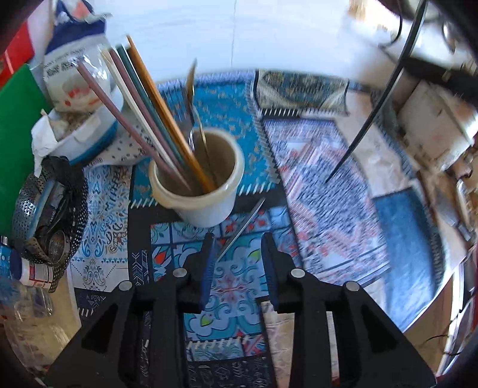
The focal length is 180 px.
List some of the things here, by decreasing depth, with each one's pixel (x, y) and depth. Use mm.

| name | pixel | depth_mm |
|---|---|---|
| patchwork tablecloth | [291, 130] | 317 |
| thin metal stick | [252, 214] | 245 |
| wooden chopstick | [207, 184] | 203 |
| white plastic container | [208, 210] | 170 |

